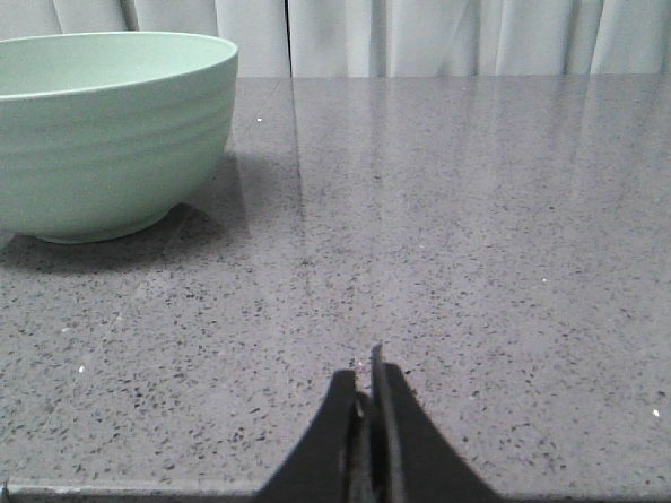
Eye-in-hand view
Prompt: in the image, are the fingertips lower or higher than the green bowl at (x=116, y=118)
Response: lower

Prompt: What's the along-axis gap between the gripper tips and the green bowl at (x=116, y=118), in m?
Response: 0.165 m

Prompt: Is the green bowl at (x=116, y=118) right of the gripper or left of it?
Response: left

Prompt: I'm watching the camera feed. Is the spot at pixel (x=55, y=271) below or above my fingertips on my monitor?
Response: above

